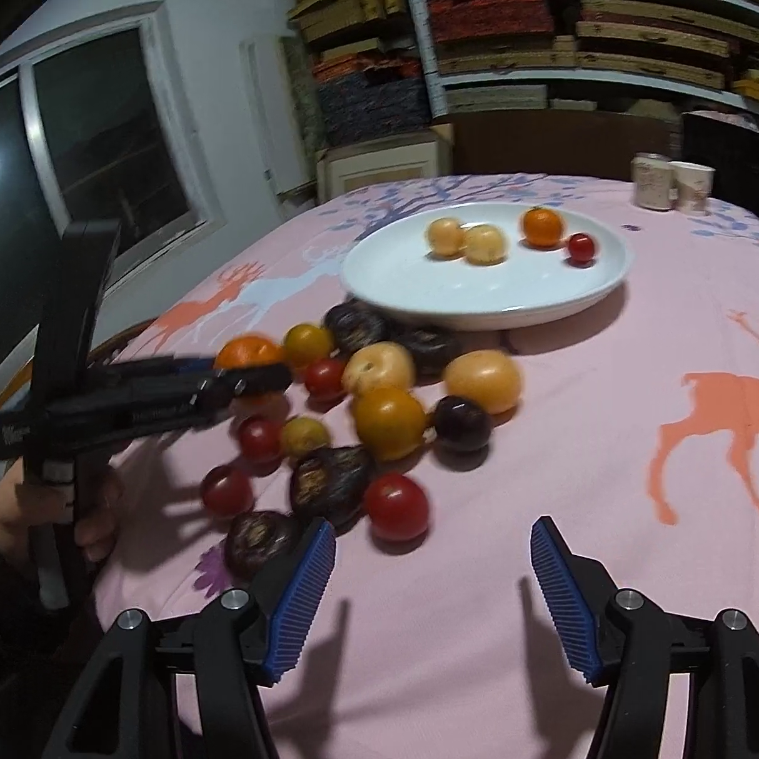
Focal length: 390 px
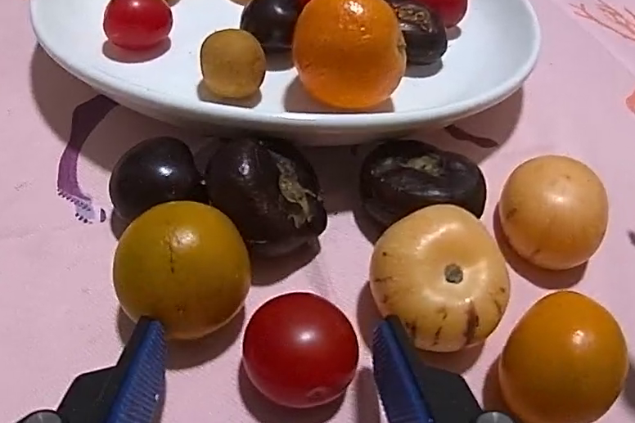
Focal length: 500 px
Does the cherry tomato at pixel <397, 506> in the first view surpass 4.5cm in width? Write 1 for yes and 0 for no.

0

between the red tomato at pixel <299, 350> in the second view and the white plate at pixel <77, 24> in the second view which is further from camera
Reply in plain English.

Looks like the white plate.

